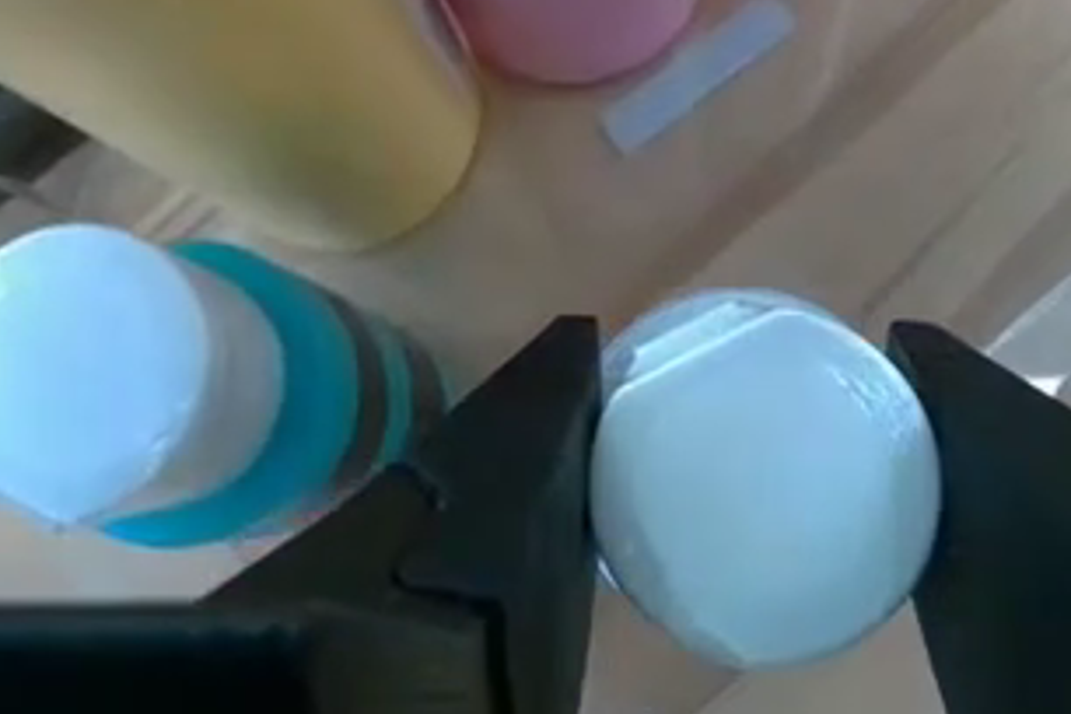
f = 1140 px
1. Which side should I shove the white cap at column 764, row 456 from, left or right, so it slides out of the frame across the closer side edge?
Left.
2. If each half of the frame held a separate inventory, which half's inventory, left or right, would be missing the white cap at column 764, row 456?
Left.
